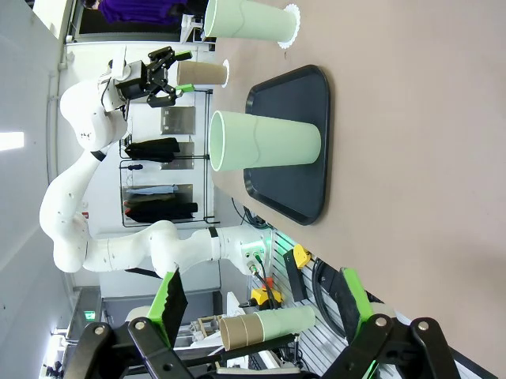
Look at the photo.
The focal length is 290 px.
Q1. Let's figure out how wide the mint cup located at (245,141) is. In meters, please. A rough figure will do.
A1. 0.07 m.

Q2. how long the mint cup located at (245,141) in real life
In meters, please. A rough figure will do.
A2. 0.17 m.

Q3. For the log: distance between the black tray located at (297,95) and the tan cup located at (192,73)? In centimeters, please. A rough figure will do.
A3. 49 cm.

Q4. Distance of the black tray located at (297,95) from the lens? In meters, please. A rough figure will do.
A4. 0.48 m.

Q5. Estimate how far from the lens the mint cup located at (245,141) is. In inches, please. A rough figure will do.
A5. 15 in.

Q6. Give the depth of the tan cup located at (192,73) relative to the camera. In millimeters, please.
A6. 831 mm.

